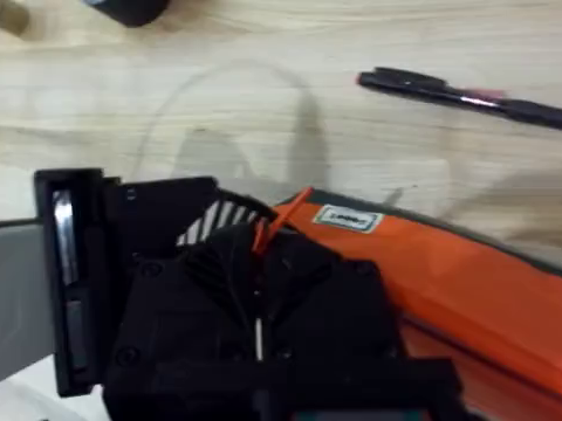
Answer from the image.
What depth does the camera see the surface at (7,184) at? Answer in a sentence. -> The surface at (7,184) sits about 18.9 in away.
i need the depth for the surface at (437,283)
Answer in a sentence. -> The depth is 7.9 in.
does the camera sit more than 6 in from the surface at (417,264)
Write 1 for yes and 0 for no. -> 1
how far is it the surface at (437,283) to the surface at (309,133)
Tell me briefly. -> Around 6.1 in.
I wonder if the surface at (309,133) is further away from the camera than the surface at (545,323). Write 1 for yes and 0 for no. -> 1
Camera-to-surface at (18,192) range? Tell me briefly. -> 18.5 in from the camera.
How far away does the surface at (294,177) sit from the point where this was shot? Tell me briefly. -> Roughly 12.6 in from the viewpoint.
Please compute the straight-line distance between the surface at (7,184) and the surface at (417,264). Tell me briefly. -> 18.5 in or so.
